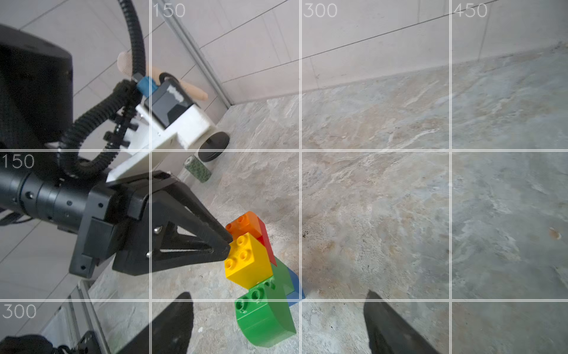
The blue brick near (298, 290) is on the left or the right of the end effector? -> right
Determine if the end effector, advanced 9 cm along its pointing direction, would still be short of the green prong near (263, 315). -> nope
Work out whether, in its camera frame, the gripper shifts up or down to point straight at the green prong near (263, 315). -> down
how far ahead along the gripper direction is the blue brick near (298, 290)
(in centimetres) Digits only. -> 11.7
